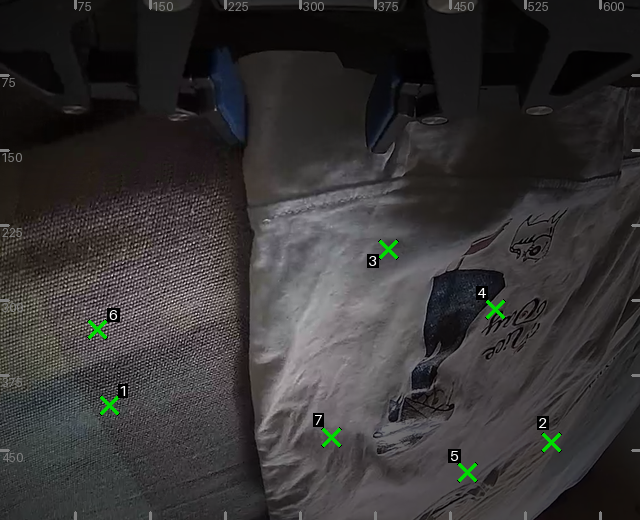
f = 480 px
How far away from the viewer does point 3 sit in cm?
~19.6 centimetres
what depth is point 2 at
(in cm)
~65.9 centimetres
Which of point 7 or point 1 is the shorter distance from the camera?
point 1
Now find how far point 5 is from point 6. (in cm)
~45.0 centimetres
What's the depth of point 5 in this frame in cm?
~47.2 centimetres
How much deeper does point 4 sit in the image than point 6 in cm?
~14.3 centimetres
